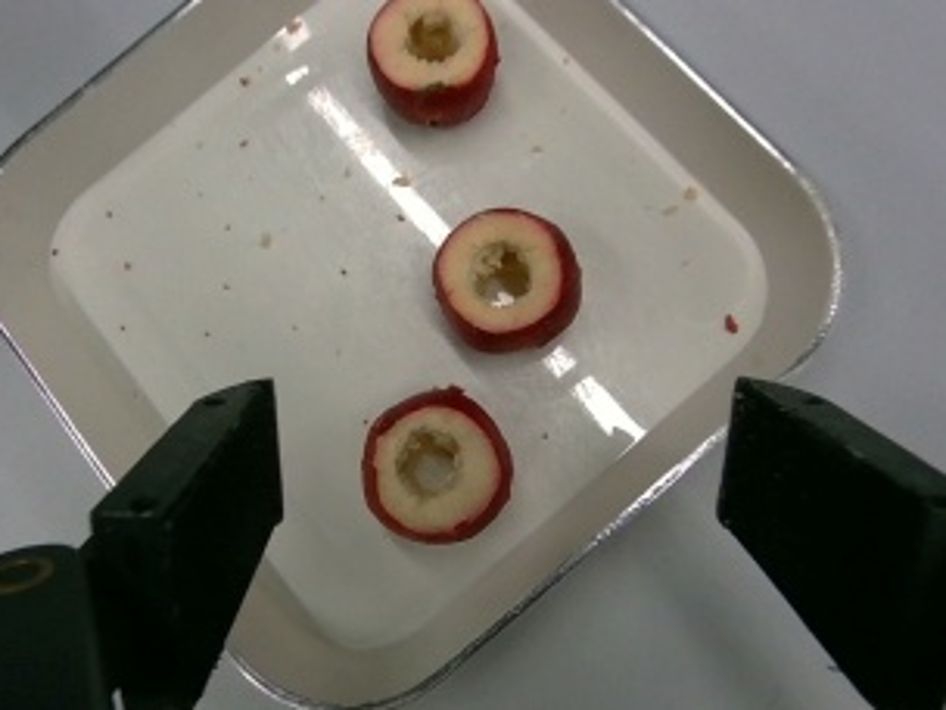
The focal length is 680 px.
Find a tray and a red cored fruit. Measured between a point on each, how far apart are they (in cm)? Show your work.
Tray: pixel (216, 216), depth ≈ 16.4 cm
Red cored fruit: pixel (434, 465), depth ≈ 13.5 cm
Gap across the image ≈ 7.8 cm
Depth gap = 16.4 − 13.5 = 2.9 cm
Distance = √(gap across the image² + depth gap²) = √(7.8² + 2.9²) = 8.3 cm
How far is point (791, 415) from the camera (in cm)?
8.3
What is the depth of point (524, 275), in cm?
14.0
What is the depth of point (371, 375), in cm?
15.5
